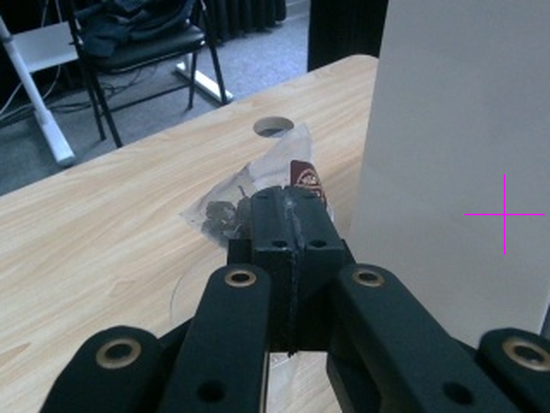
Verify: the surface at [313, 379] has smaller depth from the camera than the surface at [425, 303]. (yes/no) No
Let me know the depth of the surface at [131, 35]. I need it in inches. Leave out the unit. 43.4
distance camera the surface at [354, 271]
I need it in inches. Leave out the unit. 3.1
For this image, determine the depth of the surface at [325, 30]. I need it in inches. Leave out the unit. 48.1
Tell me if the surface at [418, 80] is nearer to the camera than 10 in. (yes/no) Yes
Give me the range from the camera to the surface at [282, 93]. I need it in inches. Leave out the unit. 20.4
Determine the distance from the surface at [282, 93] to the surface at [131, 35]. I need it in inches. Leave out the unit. 32.3
